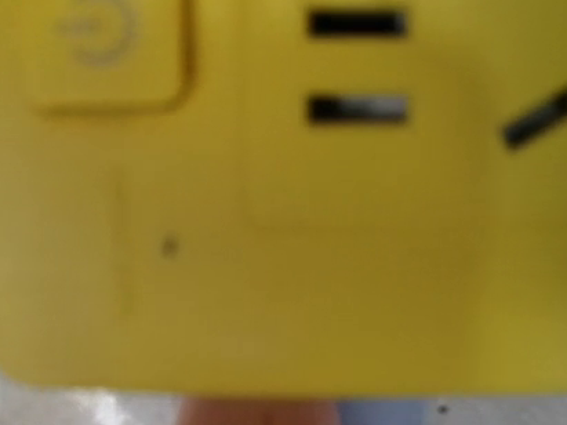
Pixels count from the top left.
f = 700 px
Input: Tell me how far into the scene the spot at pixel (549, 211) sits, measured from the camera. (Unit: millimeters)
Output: 52
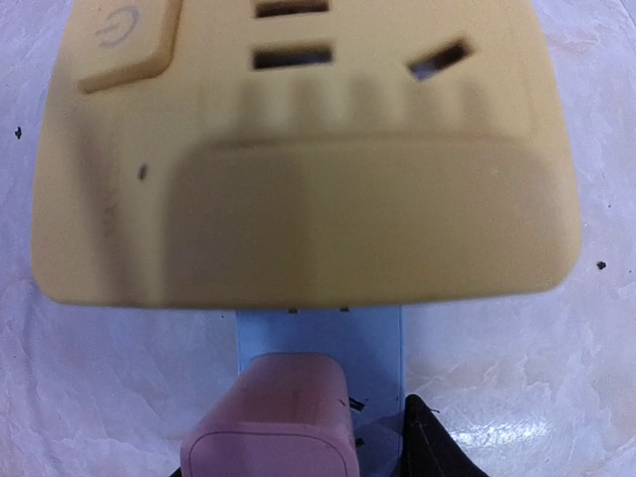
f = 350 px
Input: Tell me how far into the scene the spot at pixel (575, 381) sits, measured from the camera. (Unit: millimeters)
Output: 105
